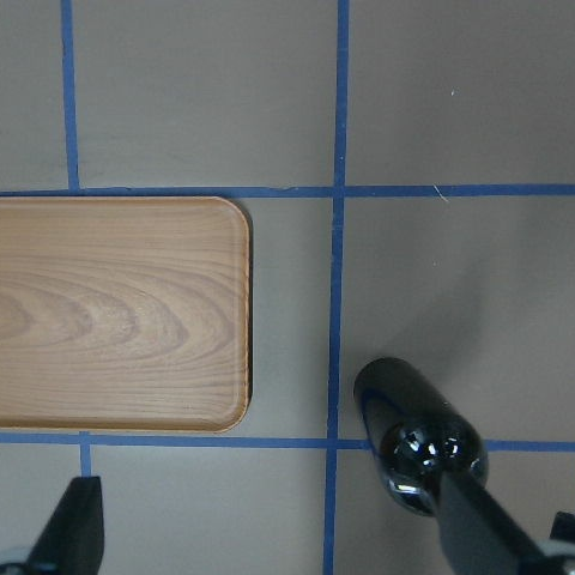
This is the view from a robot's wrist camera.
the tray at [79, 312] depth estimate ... 0.530 m
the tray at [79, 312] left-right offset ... left by 0.154 m
